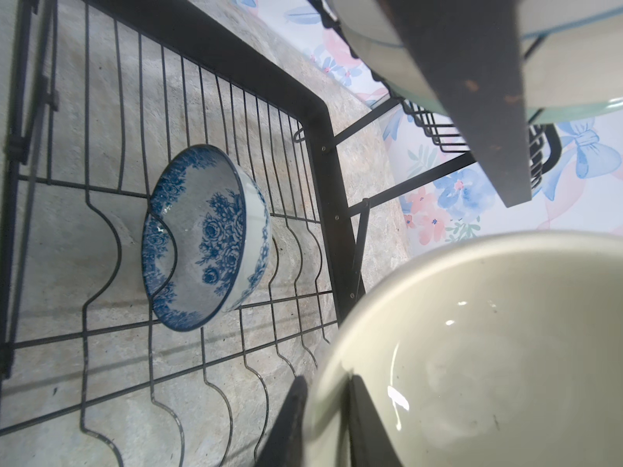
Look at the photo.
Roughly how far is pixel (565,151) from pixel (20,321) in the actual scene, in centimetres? That's roughly 78.2 centimetres.
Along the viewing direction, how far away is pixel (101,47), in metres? I'd estimate 0.242 metres.
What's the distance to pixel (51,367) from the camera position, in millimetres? The camera is 167 millimetres from pixel (51,367).
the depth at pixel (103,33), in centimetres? It's about 24.7 centimetres away.
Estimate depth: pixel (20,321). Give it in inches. Depth: 6.5 inches.
